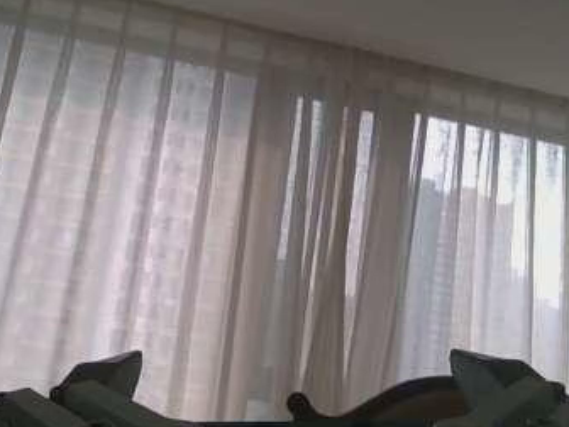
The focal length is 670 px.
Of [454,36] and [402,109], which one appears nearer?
[454,36]

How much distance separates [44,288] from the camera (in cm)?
233.2

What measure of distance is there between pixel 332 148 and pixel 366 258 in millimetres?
462

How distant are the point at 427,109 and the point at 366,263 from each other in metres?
0.733

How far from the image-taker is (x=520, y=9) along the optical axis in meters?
2.123

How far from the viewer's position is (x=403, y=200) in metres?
2.770

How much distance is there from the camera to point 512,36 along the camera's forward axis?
7.629 feet

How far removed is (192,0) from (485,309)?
1.686 metres

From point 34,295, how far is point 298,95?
127.0cm

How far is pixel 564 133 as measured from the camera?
3.022 meters

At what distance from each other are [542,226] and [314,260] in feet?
3.448

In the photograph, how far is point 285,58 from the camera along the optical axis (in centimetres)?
271.8

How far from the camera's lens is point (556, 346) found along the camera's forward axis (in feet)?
9.245

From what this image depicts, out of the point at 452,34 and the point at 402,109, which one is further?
the point at 402,109

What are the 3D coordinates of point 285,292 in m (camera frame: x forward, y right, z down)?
(2.552, 0.002, 0.298)

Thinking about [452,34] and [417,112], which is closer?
[452,34]

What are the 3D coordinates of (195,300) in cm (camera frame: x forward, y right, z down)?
(246.1, -32.9, 32.0)

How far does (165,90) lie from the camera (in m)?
2.558

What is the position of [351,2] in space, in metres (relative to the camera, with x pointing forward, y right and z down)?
(2.230, 0.222, -0.706)

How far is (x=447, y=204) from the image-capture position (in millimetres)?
2820

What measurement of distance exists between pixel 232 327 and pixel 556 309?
1390 millimetres
